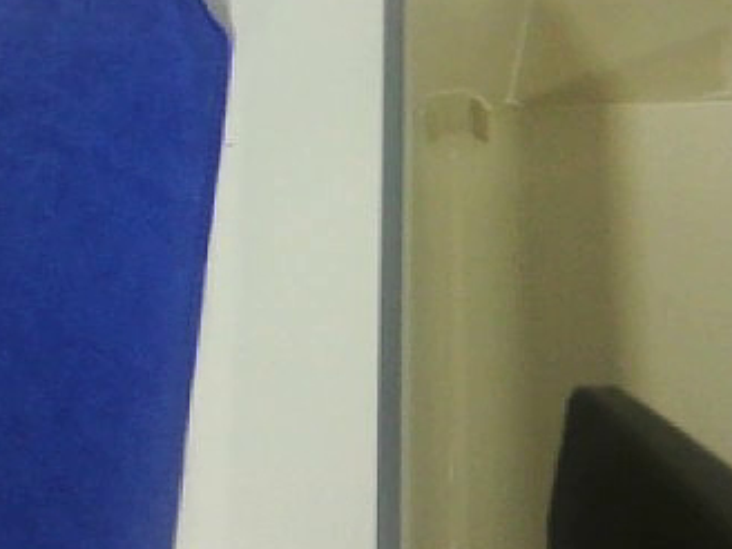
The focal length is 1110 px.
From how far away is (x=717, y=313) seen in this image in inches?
17.06

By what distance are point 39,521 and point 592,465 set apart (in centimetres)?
36.8

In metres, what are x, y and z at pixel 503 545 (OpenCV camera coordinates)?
(0.049, 0.098, 0.427)

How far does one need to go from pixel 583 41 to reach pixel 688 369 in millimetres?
127

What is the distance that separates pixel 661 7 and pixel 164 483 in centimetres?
25.2

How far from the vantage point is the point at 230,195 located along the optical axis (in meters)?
0.46

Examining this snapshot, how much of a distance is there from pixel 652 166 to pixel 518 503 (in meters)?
0.14

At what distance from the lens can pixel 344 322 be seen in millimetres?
445

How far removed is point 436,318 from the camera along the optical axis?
44.1 centimetres

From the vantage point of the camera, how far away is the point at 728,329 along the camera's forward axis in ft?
1.42

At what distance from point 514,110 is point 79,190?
18.2cm

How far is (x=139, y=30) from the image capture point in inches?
18.36

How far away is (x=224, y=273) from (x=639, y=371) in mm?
162

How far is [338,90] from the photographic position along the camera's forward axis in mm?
460

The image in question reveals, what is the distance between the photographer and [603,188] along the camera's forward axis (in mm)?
443

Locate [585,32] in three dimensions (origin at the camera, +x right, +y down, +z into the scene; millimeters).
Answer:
(75, -84, 391)

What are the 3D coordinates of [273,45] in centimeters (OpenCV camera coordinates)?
(-3.9, -9.7, 46.5)

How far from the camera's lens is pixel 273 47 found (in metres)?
0.47
